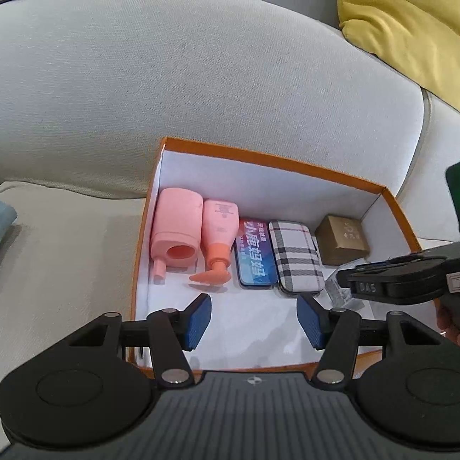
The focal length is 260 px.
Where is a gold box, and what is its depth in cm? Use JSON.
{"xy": [344, 235], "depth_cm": 33.1}
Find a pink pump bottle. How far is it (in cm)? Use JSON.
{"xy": [217, 243], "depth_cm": 27.3}
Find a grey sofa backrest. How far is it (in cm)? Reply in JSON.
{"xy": [181, 88], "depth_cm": 26.4}
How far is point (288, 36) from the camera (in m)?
0.25
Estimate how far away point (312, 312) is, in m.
0.11
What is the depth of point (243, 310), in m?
0.27
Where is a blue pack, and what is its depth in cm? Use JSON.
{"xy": [254, 256], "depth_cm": 30.2}
